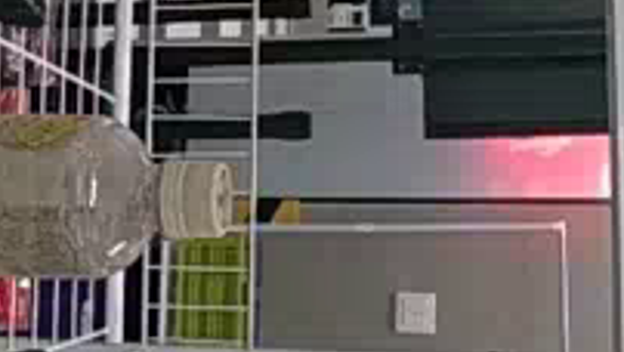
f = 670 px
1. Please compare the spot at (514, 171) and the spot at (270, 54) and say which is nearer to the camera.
the spot at (270, 54)
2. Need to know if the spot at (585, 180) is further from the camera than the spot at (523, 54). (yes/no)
yes
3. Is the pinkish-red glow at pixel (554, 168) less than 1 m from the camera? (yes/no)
no
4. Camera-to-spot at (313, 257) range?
about 2.12 m
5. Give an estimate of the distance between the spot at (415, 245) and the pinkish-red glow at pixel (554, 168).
about 0.49 m
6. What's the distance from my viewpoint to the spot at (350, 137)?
about 2.16 m
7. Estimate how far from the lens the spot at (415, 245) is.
about 2.07 m
